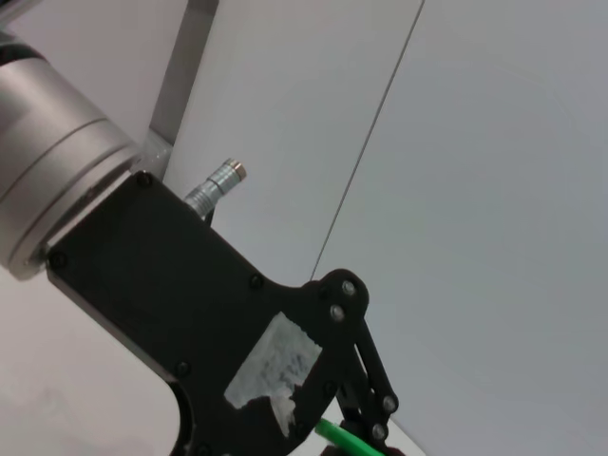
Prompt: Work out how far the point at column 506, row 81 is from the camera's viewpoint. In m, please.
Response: 0.446 metres

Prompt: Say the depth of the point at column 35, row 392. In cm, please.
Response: 33.6 centimetres

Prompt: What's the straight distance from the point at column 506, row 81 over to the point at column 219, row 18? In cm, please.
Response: 47.3 centimetres

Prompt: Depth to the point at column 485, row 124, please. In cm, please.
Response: 45.7 centimetres

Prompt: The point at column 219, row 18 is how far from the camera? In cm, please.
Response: 79.0 centimetres

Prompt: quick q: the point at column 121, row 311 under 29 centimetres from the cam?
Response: yes

